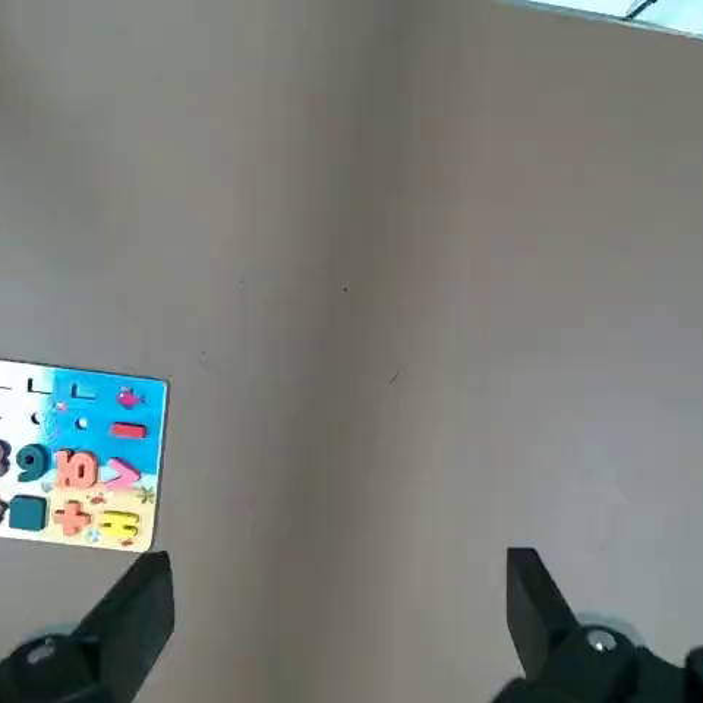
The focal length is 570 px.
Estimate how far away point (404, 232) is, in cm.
56.6
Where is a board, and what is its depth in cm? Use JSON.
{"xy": [37, 453], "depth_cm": 56.4}
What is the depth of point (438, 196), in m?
0.565
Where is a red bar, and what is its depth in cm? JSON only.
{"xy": [128, 431], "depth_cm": 56.7}
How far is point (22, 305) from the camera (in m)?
0.563
